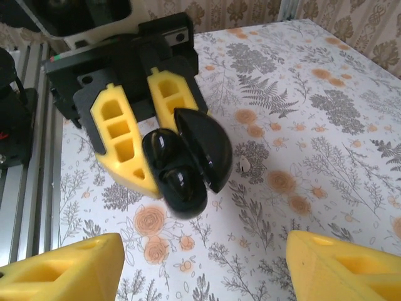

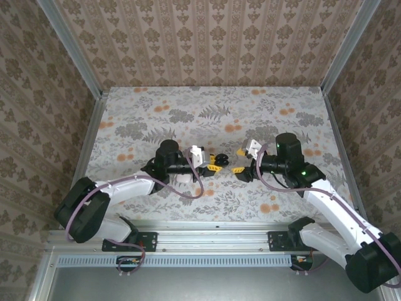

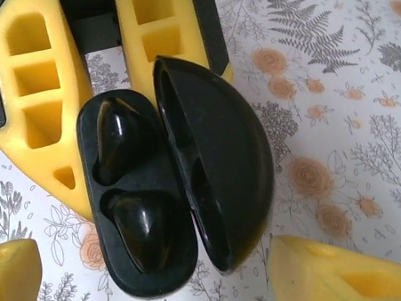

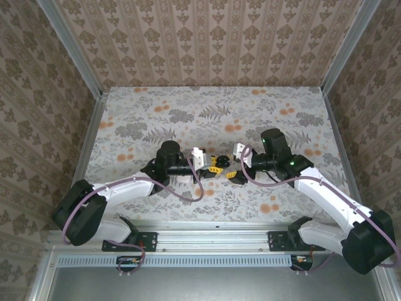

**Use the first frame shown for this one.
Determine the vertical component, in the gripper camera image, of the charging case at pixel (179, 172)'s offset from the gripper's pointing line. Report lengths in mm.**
I'd say 17 mm up.

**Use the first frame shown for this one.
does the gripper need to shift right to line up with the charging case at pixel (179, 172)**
nope

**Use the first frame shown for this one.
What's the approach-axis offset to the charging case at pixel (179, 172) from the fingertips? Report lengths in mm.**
Approx. 25 mm.

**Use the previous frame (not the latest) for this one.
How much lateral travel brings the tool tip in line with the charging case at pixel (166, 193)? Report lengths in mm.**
It's 2 mm to the right.

